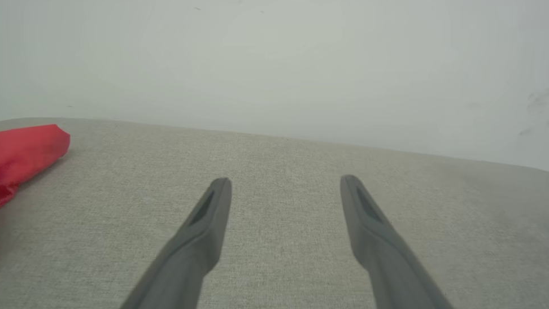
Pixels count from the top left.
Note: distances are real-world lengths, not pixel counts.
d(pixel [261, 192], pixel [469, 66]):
58.9 centimeters
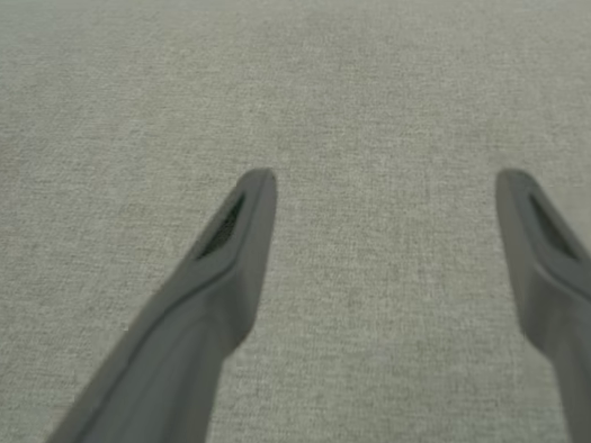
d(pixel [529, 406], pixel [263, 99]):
20.5 centimeters
